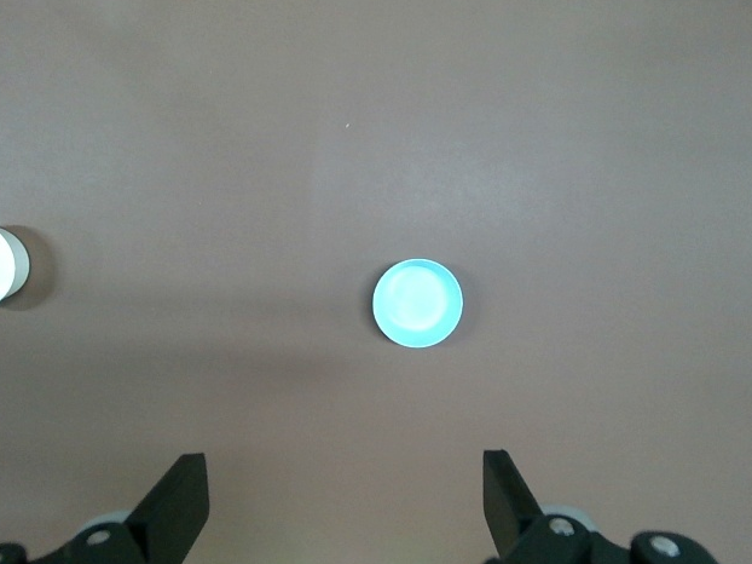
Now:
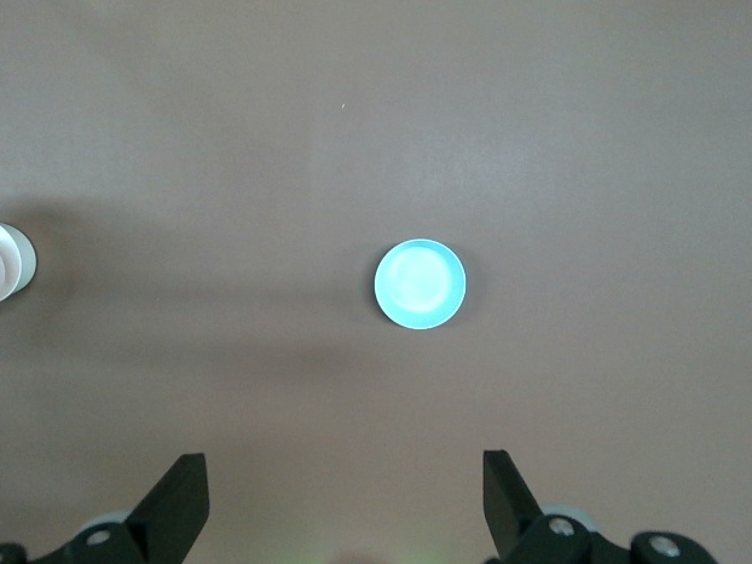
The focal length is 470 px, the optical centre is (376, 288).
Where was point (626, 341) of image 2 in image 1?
[615, 365]
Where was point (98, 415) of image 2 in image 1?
[85, 425]
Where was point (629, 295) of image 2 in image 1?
[619, 320]
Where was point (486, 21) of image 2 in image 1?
[490, 50]
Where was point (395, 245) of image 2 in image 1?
[395, 263]
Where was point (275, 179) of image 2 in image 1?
[277, 194]
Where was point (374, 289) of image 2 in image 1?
[371, 307]
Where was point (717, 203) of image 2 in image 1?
[704, 235]
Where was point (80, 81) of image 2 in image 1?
[85, 88]
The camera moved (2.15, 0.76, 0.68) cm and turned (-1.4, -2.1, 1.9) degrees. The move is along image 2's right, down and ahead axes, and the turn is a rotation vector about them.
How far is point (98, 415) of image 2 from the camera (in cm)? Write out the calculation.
Same point in image 1: (85, 425)
Lens distortion: small
Corrected for the turn = (85, 425) rotated by (1.4, 2.1, -1.9) degrees = (115, 419)
Shift in x = 115 - 98 = 17 px
Pixels from centre = 115 - 376 = -261 px
Depth = (focal length * move right - pixels from centre * move ahead) / shift = (470 * 2.15 - (-261) * 0.68) / 17 = (1010.5 - (-177.48)) / 17 = 1187.98 / 17 = 69.9 cm
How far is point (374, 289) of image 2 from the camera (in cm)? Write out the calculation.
Same point in image 1: (371, 307)
Lens distortion: small
Corrected for the turn = (371, 307) rotated by (1.4, 2.1, -1.9) degrees = (389, 295)
Shift in x = 389 - 374 = 15 px
Pixels from centre = 389 - 376 = 13 px
Depth = (focal length * move right - pixels from centre * move ahead) / shift = (470 * 2.15 - 13 * 0.68) / 15 = (1010.5 - 8.84) / 15 = 1001.66 / 15 = 66.8 cm
